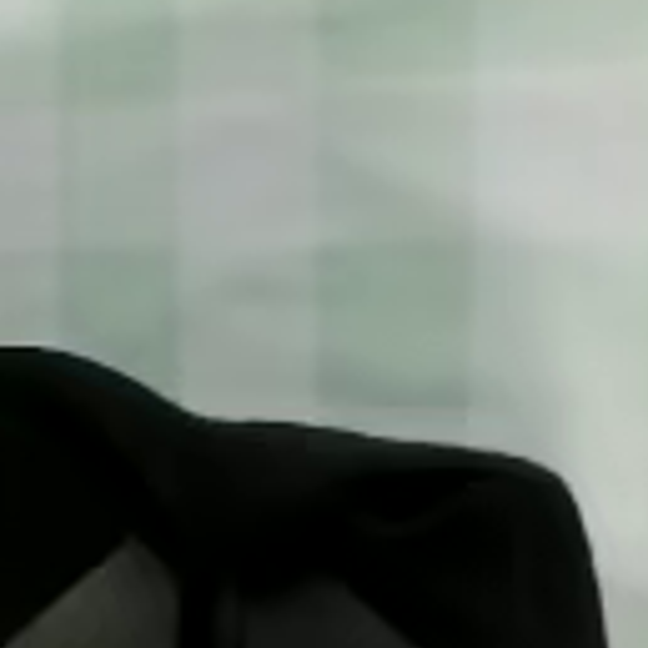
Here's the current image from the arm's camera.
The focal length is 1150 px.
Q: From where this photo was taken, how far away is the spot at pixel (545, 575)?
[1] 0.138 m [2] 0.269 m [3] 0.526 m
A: 2
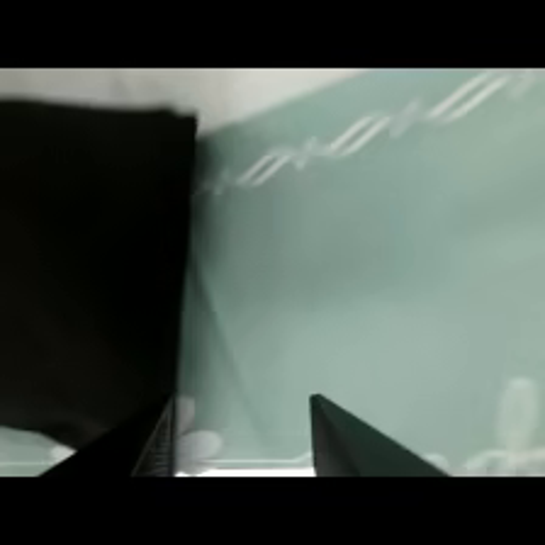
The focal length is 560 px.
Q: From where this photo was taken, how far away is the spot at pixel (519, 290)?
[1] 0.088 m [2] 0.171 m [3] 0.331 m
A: 2
